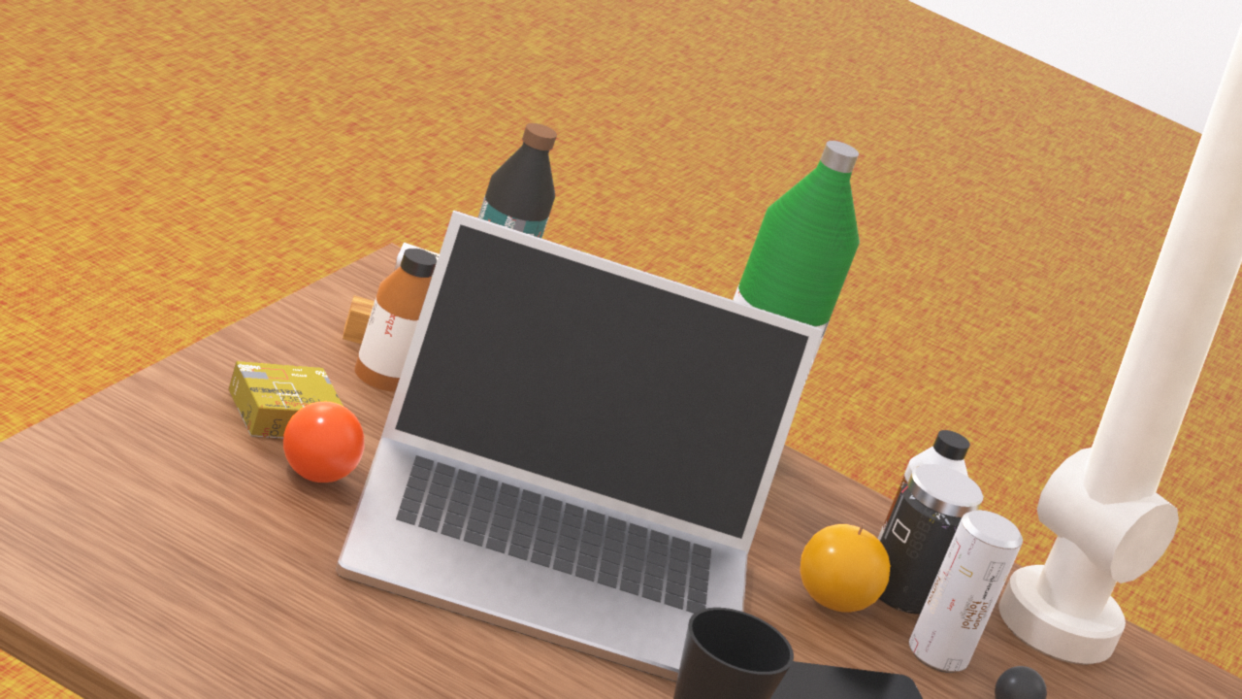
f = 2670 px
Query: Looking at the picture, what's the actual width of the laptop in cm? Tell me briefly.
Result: Close to 33 cm.
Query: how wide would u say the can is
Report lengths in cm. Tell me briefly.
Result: It's about 5 cm across.
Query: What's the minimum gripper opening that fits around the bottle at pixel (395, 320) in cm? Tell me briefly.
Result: 4 cm
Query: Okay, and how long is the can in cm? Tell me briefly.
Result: Maybe 14 cm.
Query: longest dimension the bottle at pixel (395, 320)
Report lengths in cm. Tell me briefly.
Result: Maybe 13 cm.
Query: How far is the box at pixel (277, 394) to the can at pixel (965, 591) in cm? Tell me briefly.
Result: My estimate is 60 cm.
